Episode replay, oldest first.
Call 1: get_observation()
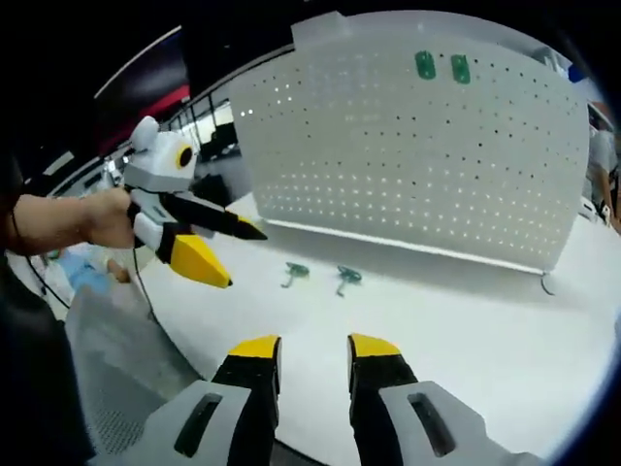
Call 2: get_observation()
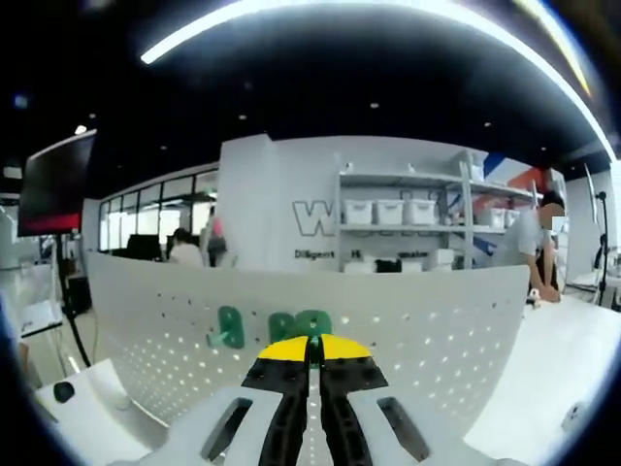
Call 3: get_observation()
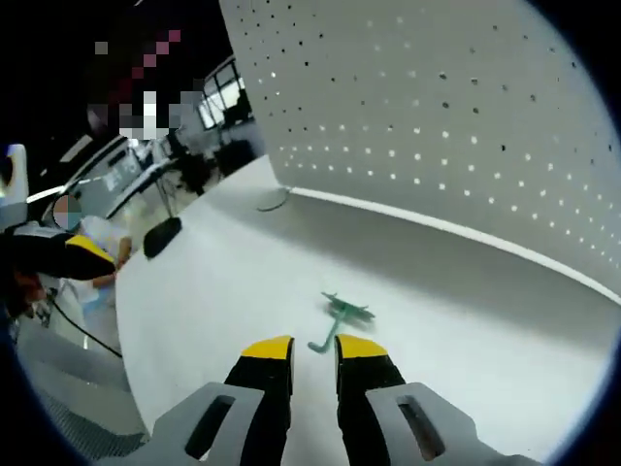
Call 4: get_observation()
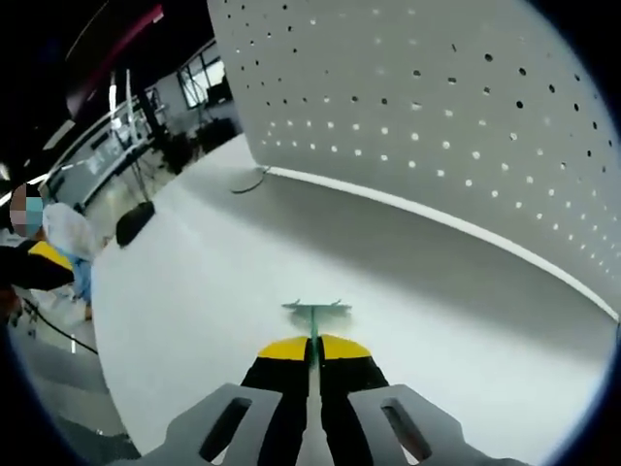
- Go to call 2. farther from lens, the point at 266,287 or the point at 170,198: point at 170,198
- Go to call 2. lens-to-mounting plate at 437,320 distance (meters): 0.147
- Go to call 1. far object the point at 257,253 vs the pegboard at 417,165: point at 257,253
